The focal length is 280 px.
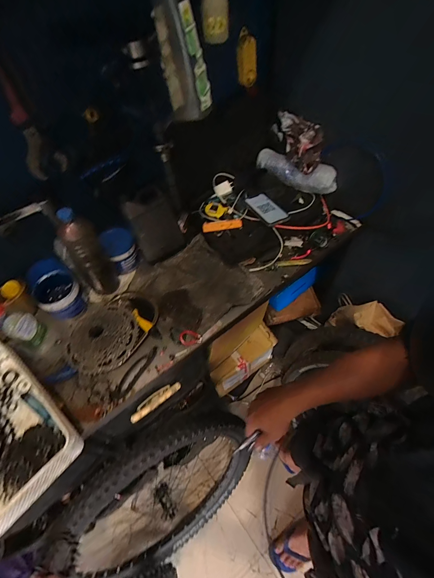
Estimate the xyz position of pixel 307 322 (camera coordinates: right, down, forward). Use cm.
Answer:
(40.5, 14.9, 127.0)

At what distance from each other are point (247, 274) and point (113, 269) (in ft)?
1.20

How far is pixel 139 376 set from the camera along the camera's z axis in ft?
2.10

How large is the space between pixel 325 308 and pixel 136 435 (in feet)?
2.82

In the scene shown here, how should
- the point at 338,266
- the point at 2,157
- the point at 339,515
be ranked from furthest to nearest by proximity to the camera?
1. the point at 338,266
2. the point at 2,157
3. the point at 339,515

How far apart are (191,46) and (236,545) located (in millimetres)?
1510

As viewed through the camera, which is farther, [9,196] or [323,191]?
[323,191]

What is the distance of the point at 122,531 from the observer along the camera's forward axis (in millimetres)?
1097

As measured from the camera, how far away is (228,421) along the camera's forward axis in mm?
897

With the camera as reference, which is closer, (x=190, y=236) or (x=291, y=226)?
(x=291, y=226)

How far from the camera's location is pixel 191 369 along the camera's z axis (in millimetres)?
825

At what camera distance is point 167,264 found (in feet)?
2.73

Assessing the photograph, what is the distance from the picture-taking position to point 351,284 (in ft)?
3.40

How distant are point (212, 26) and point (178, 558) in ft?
5.12

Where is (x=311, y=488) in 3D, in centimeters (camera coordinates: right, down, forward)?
(17.7, 37.2, 53.2)

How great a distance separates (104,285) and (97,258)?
86 millimetres

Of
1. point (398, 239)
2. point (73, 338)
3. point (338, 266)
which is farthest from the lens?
point (338, 266)

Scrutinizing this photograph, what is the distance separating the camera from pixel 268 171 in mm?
888

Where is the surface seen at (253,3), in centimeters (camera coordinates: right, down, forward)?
(8.8, -68.9, 68.7)

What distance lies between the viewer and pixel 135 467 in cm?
69.6

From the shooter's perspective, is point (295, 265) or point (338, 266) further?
point (338, 266)

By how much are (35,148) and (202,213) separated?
42.5cm

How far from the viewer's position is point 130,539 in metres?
1.10
